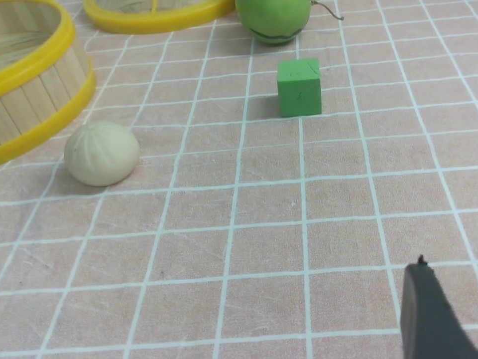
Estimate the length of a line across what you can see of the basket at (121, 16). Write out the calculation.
Actual size ≈ 16.0 cm
Edges: (88, 17), (221, 17)
Apparent size = 221 - 88 = 133 px
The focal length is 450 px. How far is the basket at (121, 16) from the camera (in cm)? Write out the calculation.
Depth = focal length × actual size / apparent size = 450 × 16.0 / 133 = 54.1 cm
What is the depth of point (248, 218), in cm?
30.2
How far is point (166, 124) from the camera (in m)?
0.391
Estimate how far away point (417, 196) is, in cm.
30.2
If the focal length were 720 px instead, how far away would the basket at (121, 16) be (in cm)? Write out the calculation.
Depth = focal length × actual size / apparent size = 720 × 16.0 / 133 = 86.6 cm
